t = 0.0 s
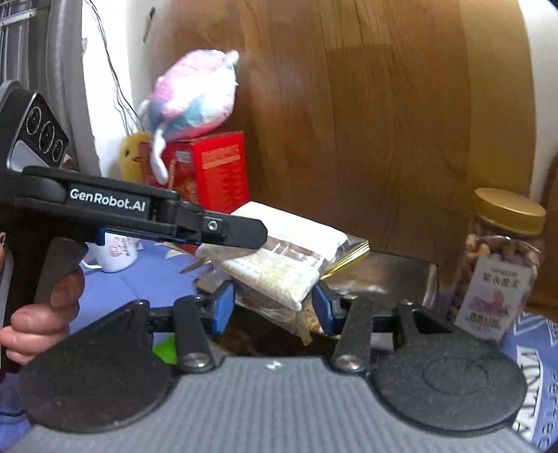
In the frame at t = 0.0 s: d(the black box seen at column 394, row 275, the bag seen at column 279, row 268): 138 mm
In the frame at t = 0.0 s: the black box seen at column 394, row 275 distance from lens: 217 mm
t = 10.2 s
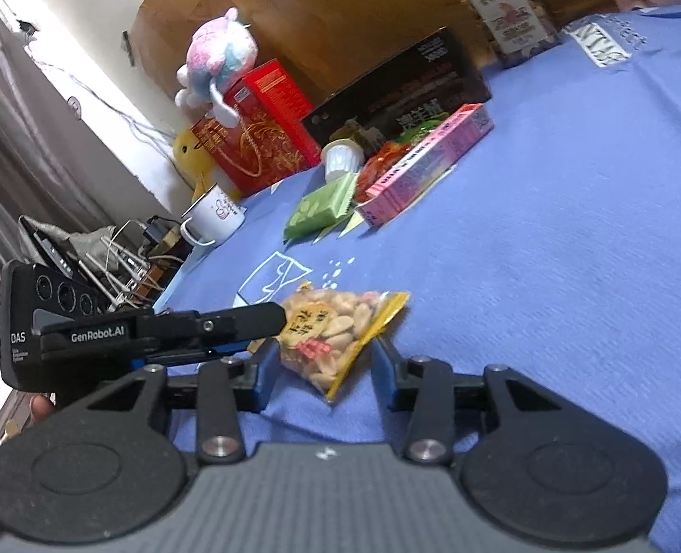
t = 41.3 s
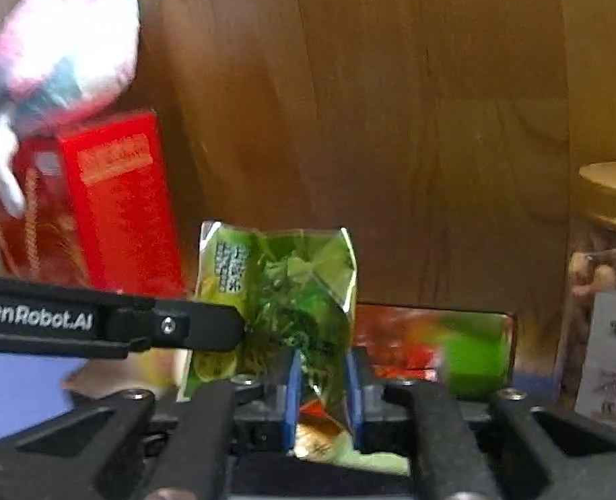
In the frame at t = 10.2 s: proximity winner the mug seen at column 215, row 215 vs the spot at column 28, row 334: the spot at column 28, row 334
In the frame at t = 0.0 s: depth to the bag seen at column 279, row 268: 134 mm
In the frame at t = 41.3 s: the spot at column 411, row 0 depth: 284 mm
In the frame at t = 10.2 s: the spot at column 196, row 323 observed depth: 163 mm
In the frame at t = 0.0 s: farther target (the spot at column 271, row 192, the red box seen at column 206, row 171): the spot at column 271, row 192
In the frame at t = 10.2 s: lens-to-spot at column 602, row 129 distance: 144 mm
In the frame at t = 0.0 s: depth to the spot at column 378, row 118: 279 mm
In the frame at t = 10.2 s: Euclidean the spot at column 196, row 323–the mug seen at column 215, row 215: 443 mm
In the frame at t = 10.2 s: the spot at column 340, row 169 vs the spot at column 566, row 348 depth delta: 242 mm
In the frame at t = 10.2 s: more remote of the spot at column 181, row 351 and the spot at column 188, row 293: the spot at column 188, row 293
